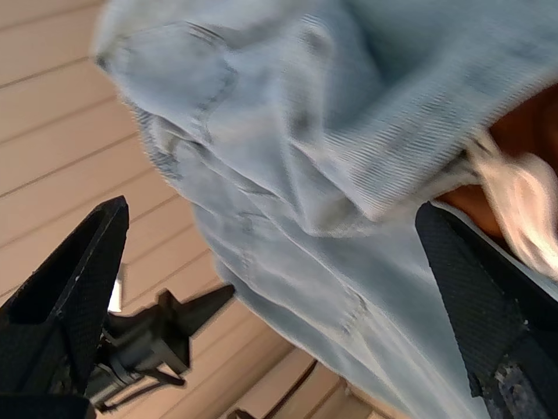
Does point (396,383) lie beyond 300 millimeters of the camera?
Yes
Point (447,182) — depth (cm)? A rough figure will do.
Roughly 22 centimeters.
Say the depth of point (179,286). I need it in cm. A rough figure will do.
The depth is 116 centimeters.
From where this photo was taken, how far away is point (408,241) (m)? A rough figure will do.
I'd estimate 0.28 meters.
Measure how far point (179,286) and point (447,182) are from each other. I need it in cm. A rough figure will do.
It comes to 106 centimeters.
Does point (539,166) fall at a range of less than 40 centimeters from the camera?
Yes
